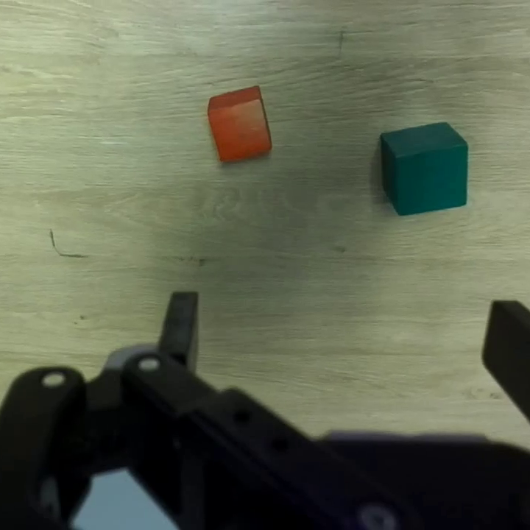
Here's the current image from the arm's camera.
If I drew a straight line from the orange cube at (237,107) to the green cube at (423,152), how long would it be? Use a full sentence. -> The distance separating the orange cube at (237,107) and the green cube at (423,152) is roughly 134 mm.
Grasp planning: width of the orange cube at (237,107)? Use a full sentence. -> The orange cube at (237,107) is roughly 40 mm across.
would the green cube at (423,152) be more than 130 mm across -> no
